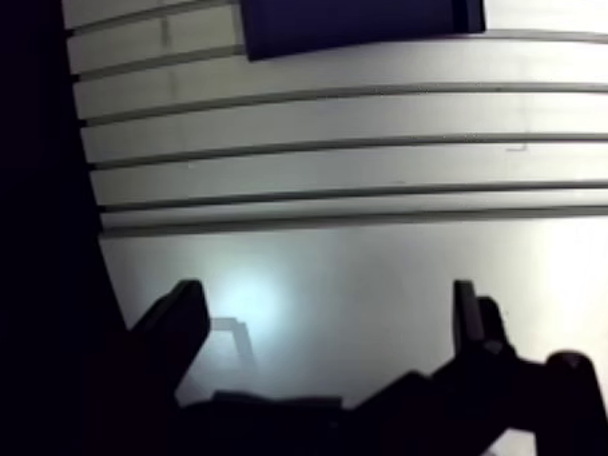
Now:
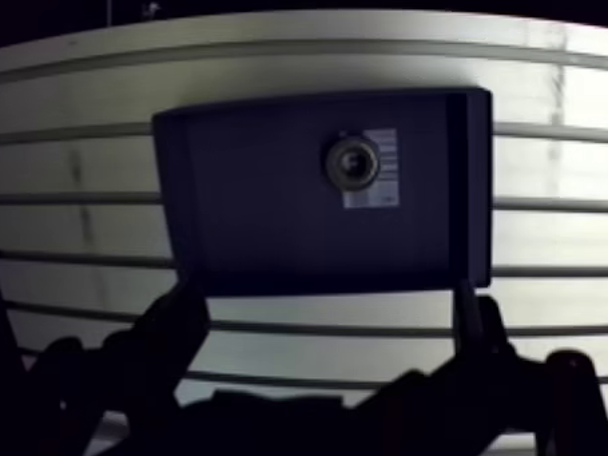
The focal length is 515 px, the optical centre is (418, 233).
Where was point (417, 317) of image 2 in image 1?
[432, 73]
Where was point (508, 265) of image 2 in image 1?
[500, 28]
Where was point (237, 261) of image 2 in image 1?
[291, 37]
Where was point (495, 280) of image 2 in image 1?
[491, 40]
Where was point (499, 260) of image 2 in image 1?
[492, 24]
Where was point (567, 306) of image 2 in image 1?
[551, 65]
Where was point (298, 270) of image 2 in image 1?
[339, 38]
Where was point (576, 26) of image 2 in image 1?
out of view
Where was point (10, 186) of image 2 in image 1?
[97, 14]
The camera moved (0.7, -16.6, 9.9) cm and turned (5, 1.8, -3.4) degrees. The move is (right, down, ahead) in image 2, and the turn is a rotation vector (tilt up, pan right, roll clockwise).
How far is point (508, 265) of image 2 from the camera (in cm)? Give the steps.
Same point in image 1: (500, 28)
Lens distortion: too large to triangulate
Depth by eye ≈ 35.7 cm
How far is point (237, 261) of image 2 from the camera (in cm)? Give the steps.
Same point in image 1: (291, 37)
Lens distortion: too large to triangulate
Depth by eye ≈ 34.2 cm
